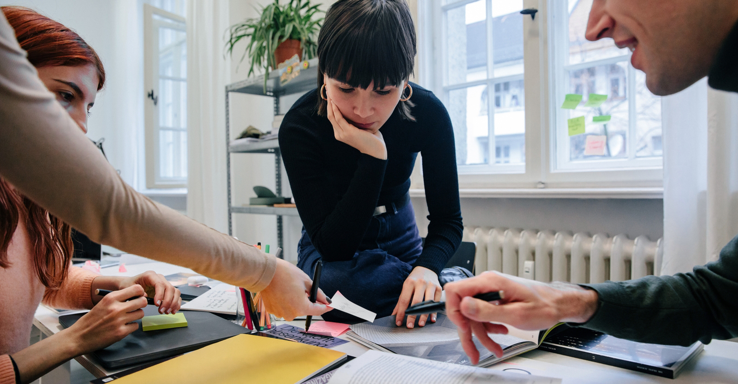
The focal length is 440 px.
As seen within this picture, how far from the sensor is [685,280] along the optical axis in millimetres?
688

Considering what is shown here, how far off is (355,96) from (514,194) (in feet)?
3.84

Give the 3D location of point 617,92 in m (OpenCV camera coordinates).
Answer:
(1.11, -0.44, 1.95)

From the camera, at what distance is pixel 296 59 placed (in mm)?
2264

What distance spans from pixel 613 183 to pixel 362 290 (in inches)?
52.2

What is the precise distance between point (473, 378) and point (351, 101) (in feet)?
2.27

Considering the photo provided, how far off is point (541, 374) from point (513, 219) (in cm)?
151

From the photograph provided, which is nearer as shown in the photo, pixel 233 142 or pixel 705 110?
pixel 705 110

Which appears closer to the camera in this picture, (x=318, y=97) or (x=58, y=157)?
(x=58, y=157)

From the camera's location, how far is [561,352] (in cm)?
75

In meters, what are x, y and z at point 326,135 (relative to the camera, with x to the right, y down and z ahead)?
(-0.12, -0.16, 1.22)

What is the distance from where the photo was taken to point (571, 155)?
206 centimetres

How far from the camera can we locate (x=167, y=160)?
4.32 metres

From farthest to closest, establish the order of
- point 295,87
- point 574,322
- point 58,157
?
1. point 295,87
2. point 574,322
3. point 58,157

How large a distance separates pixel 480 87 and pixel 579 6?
58 centimetres

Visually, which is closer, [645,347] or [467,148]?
[645,347]

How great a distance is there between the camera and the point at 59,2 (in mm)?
4074

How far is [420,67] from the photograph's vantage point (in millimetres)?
2369

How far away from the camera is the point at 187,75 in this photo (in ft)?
10.8

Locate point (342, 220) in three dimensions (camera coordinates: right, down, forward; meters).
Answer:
(-0.07, 0.07, 1.10)

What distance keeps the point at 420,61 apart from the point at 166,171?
304cm

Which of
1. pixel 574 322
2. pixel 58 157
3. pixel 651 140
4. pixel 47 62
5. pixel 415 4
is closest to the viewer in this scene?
pixel 58 157

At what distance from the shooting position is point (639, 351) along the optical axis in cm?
72
